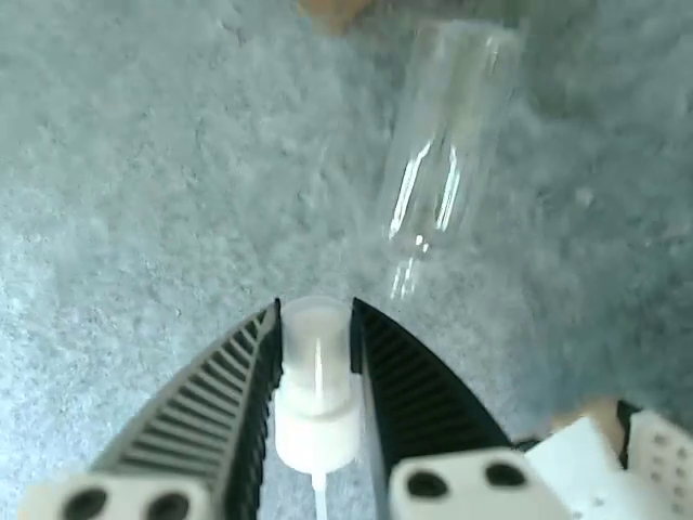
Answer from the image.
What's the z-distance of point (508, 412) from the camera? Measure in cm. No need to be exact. Looks like 24 cm.
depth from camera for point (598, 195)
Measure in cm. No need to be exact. I'd say 22 cm.
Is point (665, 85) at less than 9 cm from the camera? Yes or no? no
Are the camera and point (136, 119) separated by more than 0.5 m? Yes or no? no
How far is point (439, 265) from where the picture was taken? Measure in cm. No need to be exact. Roughly 24 cm from the viewpoint.
